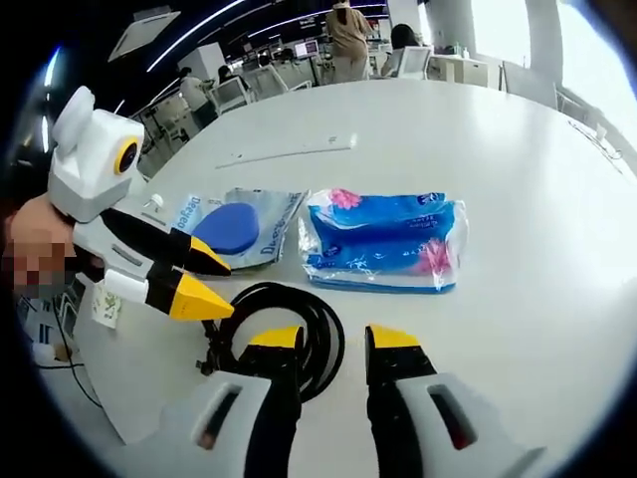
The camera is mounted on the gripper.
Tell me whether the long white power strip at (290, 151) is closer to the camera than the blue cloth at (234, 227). no
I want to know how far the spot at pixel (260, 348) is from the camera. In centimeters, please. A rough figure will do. 8 centimeters
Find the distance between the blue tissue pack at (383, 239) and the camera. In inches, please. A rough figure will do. 7 inches
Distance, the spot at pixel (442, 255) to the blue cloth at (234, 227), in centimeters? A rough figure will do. 22 centimeters
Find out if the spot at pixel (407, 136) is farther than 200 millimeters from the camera yes
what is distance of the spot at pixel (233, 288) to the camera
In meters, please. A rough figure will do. 0.19 meters
